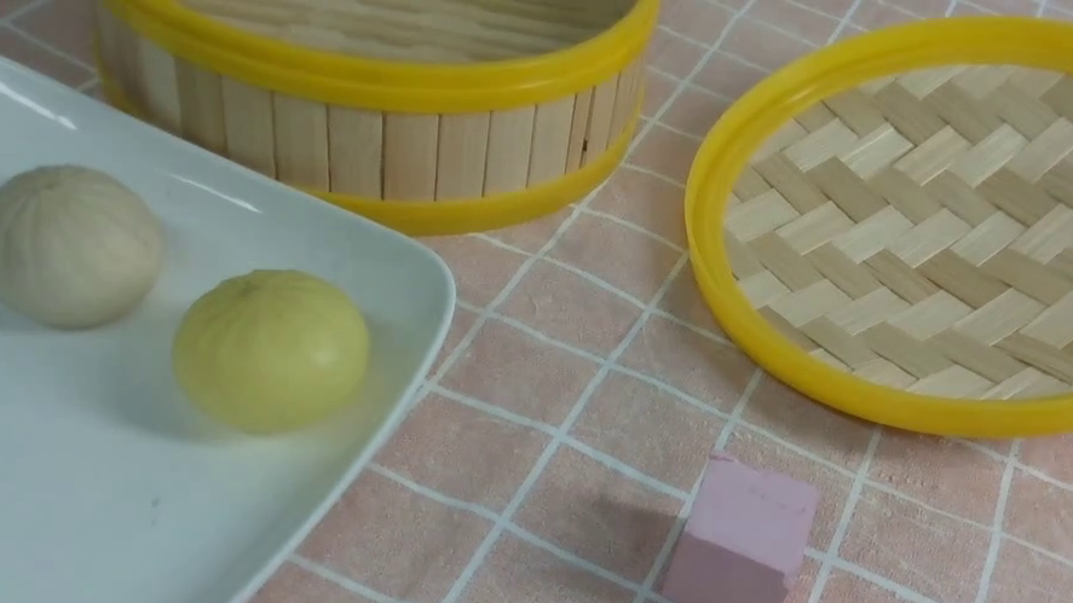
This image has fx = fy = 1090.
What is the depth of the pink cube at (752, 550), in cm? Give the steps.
True size ≈ 3.3 cm
Endpoints: (686, 526), (798, 568)
Apparent size = √((798 − 686)² + (568 − 526)²) = 120 px
Distance from the camera = focal length × true size ÷ apparent size = 1090 × 3.3 ÷ 120 = 30.0 cm
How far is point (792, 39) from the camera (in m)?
0.573
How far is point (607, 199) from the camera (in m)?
0.453
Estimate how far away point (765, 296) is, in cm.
42.2
